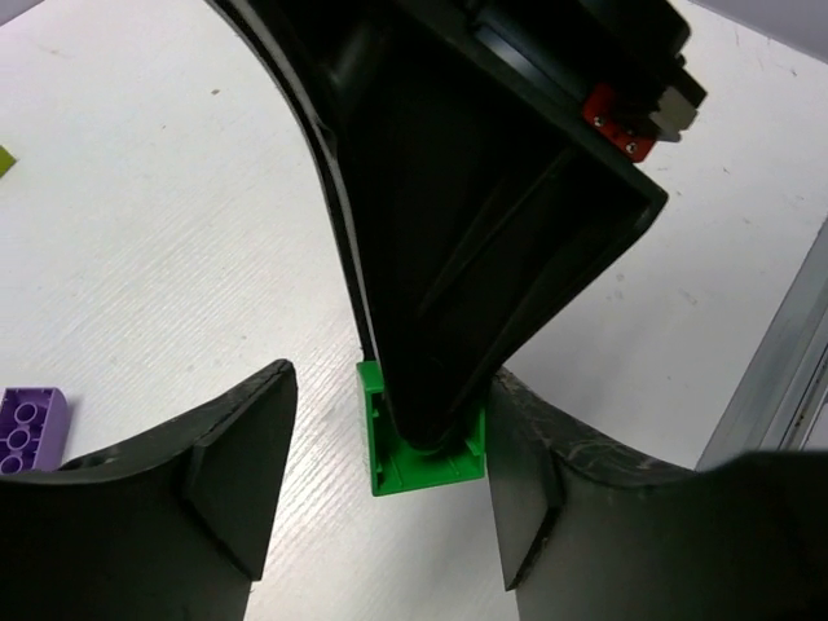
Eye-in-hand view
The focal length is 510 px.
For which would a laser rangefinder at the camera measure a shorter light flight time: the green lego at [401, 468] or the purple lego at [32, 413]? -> the green lego
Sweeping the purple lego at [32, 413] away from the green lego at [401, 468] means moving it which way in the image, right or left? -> left
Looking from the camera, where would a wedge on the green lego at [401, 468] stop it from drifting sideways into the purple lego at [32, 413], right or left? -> left
